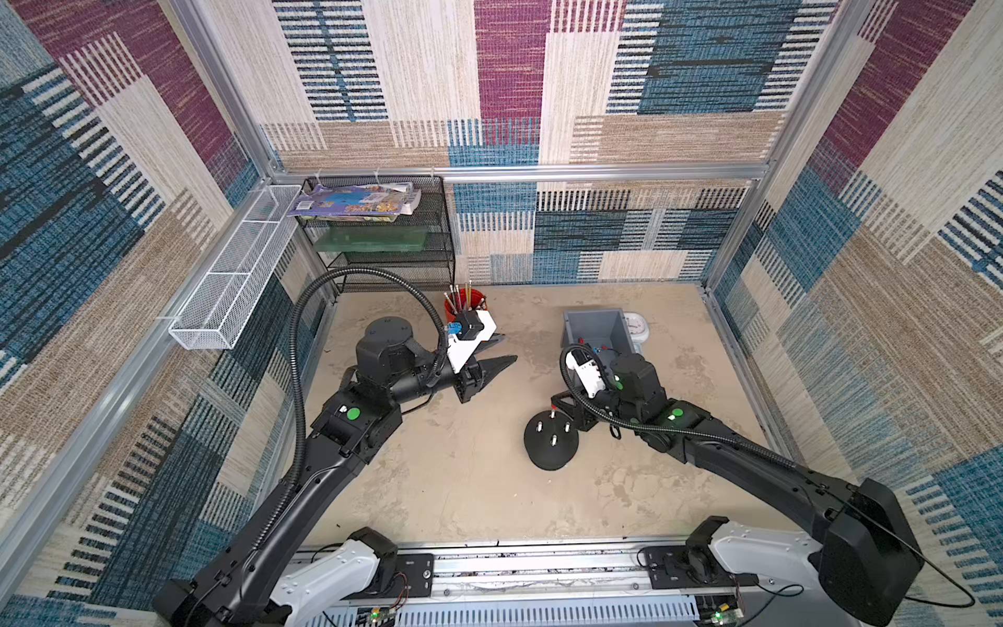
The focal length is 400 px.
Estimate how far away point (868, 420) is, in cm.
73.1
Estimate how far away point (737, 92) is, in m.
0.84
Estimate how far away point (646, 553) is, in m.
0.77
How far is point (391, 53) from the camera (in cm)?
76.4
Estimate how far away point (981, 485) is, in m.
0.56
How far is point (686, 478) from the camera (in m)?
0.86
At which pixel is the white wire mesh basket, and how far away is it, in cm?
(208, 320), 70.5 cm
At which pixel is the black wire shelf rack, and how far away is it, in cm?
(405, 250), 95.7 cm
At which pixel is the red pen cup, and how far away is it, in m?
(464, 301), 1.022 m
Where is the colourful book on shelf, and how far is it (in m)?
(385, 202), 0.831 m
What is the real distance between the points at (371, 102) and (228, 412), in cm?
70.5
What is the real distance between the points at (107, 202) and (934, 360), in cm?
126.1
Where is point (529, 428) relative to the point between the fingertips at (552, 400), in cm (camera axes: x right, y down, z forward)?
-4.2, 7.3, 6.7
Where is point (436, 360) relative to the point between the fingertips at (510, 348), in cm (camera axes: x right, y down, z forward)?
-10.4, 1.2, -6.9
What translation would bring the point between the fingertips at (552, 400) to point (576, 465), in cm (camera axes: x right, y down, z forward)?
6.5, 16.0, 8.5
